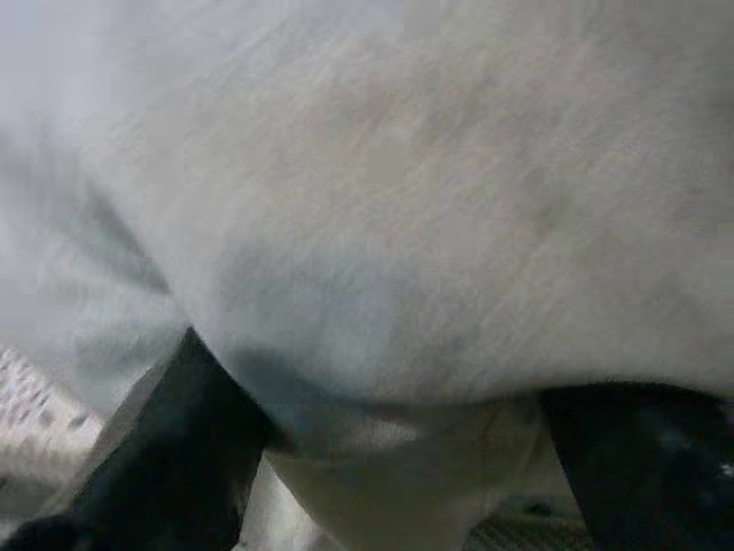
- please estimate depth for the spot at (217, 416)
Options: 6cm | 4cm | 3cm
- 6cm
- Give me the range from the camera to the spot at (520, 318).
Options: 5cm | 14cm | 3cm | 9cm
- 5cm
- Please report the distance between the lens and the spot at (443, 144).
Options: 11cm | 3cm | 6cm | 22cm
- 6cm
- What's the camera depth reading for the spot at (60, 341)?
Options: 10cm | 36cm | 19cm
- 10cm
